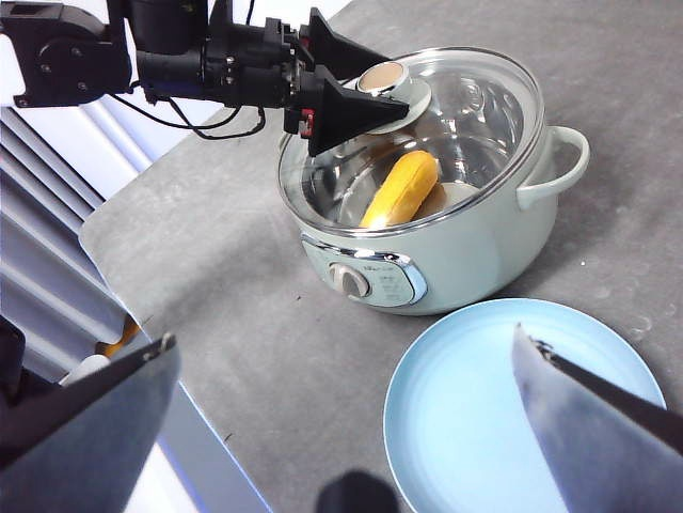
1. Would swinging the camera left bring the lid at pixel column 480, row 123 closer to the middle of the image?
No
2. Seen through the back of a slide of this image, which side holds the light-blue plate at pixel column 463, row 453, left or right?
Left
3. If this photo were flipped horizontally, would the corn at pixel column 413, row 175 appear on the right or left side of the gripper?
Left
